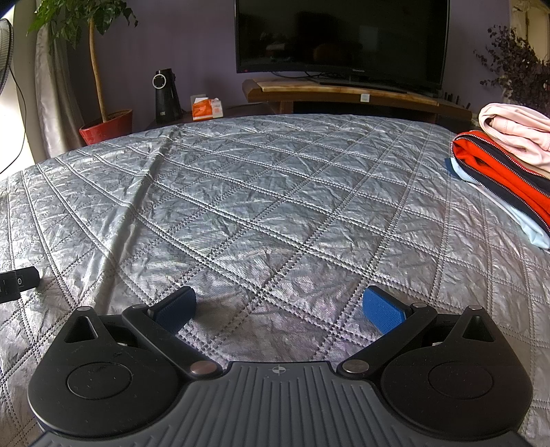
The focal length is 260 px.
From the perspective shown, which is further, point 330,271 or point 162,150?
point 162,150

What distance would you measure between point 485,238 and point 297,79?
42.55 inches

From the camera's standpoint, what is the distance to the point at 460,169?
275mm

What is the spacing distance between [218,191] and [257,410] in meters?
0.238

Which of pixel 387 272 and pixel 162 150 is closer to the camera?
pixel 387 272

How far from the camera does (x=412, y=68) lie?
97.5 cm

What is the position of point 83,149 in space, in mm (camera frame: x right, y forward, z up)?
(-436, 425, 185)

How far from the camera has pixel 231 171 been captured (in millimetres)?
297

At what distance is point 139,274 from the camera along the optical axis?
171mm

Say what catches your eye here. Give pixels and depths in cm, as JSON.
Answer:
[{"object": "quilt", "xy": [275, 193], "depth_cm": 25.7}, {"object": "TV", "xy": [341, 34], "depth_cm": 84.8}]

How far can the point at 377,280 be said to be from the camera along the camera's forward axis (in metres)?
0.168

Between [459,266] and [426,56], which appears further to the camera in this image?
[426,56]

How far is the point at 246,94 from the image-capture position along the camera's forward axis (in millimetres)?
887

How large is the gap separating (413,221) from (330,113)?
875 mm

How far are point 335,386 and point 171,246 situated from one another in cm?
17.8

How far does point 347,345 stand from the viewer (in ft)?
0.433

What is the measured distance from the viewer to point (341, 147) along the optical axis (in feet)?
1.172

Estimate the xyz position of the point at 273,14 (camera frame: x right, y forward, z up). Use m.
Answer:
(-0.026, 0.760, 0.885)
